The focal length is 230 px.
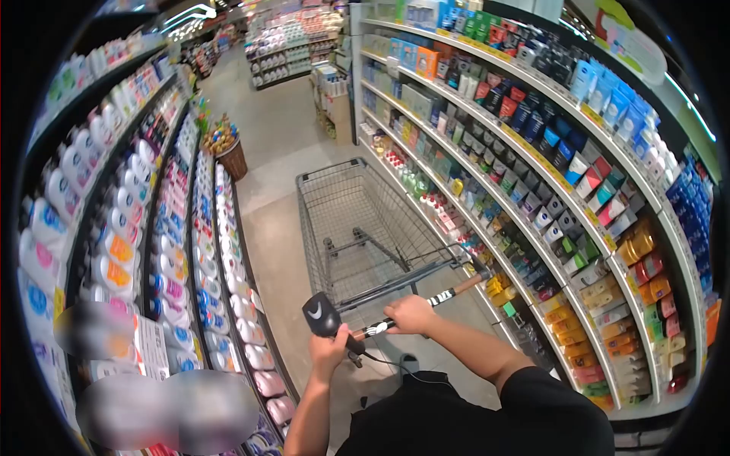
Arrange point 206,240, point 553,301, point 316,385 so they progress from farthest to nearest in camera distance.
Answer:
point 206,240, point 553,301, point 316,385

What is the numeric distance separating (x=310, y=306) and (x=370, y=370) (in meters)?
1.039

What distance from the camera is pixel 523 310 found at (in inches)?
43.66

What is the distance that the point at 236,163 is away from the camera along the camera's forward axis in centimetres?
187.6

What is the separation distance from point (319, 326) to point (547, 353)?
1.340 m

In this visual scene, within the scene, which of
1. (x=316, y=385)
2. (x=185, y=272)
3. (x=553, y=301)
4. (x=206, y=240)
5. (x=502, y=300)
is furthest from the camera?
(x=502, y=300)

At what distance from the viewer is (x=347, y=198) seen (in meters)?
1.323

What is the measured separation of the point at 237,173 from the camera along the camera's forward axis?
75.80 inches

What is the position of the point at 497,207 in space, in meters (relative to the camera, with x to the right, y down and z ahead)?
(0.661, -0.164, 1.112)

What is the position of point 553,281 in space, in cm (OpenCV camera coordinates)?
(85.9, 20.9, 85.5)

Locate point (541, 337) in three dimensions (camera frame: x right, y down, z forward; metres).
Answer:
(0.976, 0.579, 1.000)

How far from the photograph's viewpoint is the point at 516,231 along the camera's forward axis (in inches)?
40.95

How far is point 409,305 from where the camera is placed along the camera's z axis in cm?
52.7

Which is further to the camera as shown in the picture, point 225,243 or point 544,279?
point 225,243

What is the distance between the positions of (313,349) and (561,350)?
1298 mm

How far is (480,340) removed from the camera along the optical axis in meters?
0.388

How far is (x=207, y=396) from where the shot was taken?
513mm

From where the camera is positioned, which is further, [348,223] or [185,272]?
[348,223]

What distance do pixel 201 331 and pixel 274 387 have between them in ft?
1.682

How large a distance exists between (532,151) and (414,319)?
2.560 ft

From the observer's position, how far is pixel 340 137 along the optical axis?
217.2 cm

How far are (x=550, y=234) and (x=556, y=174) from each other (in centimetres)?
28.4

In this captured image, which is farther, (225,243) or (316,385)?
(225,243)
